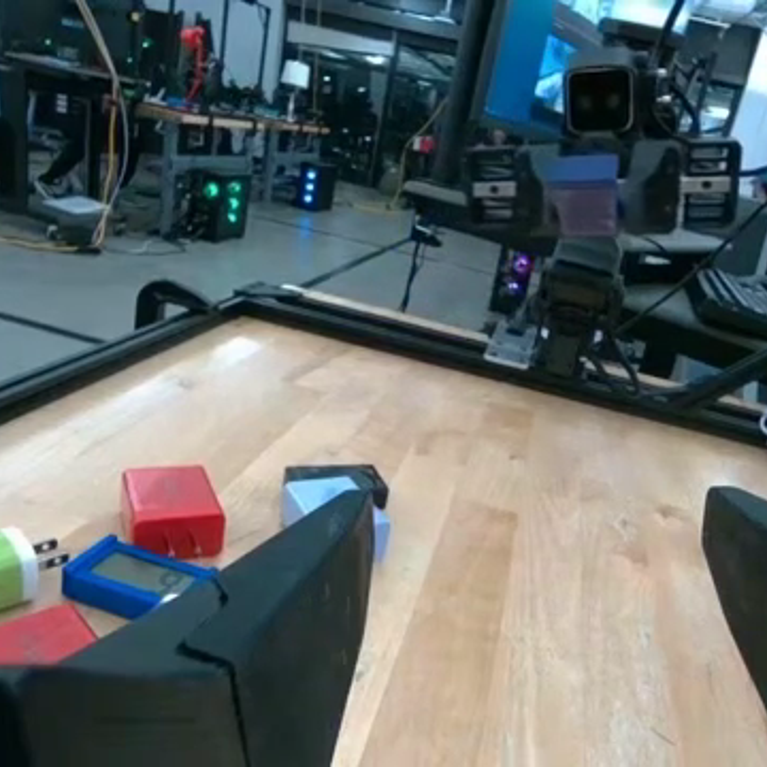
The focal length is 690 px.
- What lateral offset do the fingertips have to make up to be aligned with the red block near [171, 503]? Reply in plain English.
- To line the gripper up with the red block near [171, 503], it needs to move 17.3 centimetres to the left.
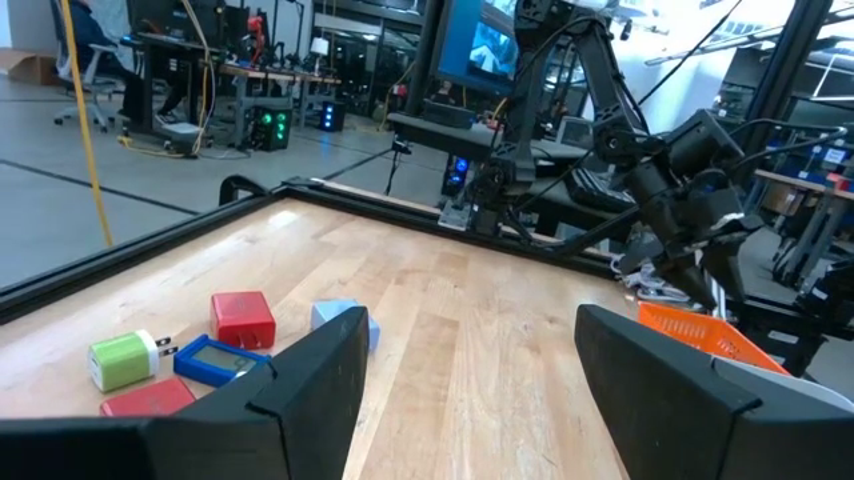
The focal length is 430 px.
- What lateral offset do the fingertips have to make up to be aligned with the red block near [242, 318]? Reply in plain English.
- To line the gripper up with the red block near [242, 318], it needs to move 17.1 centimetres to the left.
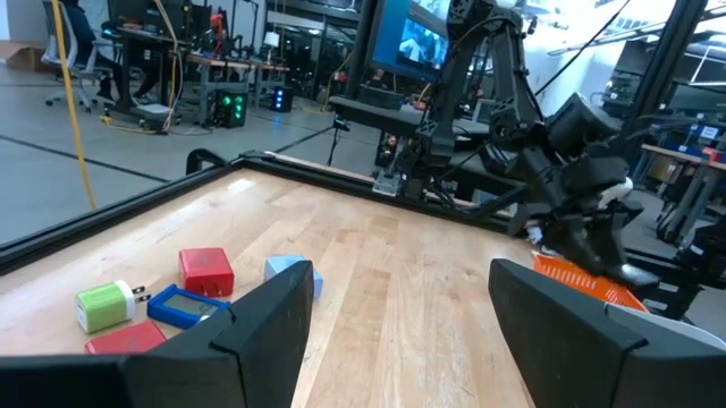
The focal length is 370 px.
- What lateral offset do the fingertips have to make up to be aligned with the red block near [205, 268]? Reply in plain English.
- To line the gripper up with the red block near [205, 268], it needs to move 17.3 centimetres to the left.
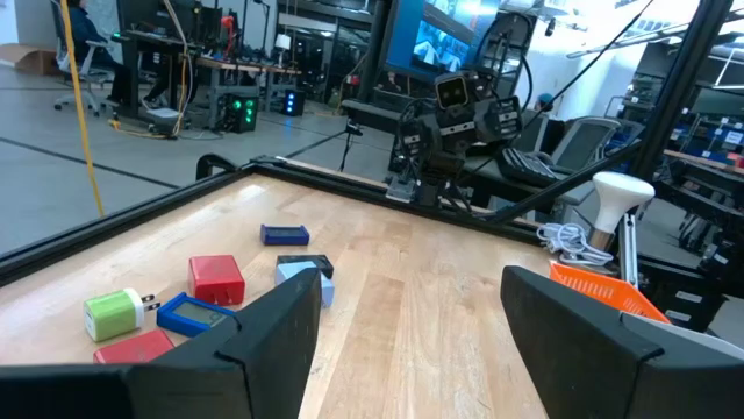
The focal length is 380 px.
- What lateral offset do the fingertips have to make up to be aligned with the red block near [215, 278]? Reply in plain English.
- To line the gripper up with the red block near [215, 278], it needs to move 16.6 centimetres to the left.
